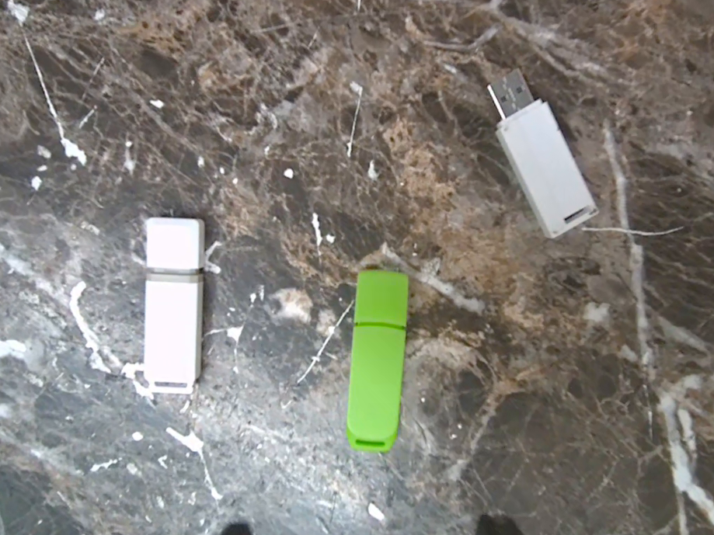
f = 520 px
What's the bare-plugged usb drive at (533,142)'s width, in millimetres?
19 millimetres

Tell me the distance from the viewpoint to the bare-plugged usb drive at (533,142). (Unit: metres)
0.176 metres

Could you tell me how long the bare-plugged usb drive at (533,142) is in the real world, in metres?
0.053 metres

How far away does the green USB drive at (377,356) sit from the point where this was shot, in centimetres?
18.1 centimetres

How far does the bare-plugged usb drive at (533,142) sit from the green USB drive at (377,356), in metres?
0.086 metres

